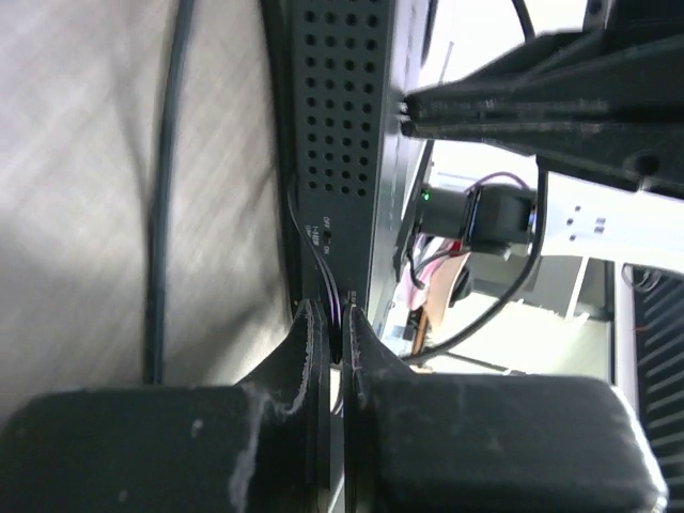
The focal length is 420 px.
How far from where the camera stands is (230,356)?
0.430 ft

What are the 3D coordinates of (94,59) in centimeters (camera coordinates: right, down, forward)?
(-3.8, -3.1, 6.4)

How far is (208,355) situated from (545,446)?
10.3cm

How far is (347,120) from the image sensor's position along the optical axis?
0.117 meters

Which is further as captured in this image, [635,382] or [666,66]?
[635,382]

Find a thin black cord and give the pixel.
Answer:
(316, 250)

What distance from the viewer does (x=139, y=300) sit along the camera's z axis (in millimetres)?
85

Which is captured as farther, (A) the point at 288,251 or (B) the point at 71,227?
(A) the point at 288,251

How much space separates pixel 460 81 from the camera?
0.153 meters

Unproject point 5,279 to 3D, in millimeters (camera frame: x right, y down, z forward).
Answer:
(-47, 3, 58)

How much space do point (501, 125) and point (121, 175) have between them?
4.85 inches

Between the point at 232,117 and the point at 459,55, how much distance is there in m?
0.690

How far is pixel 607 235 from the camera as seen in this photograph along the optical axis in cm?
44.2

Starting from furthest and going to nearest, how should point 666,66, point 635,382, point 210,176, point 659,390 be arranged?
point 635,382 → point 659,390 → point 666,66 → point 210,176

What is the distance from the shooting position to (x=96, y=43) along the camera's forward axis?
63mm

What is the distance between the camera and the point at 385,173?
0.443ft

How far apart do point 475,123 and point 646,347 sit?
3637mm

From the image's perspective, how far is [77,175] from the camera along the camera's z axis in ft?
0.214
